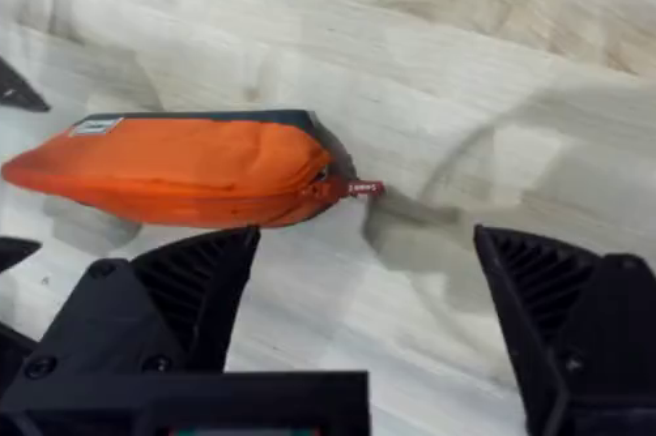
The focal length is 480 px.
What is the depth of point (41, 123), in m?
0.430
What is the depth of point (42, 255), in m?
0.450
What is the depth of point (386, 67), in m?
0.334
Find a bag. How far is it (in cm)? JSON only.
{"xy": [239, 169], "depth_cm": 29.5}
